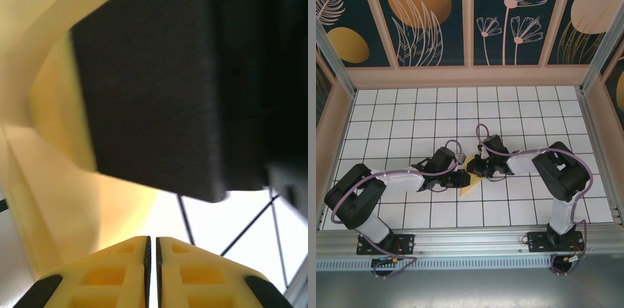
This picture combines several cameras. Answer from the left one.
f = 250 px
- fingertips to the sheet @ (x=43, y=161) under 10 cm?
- Yep.
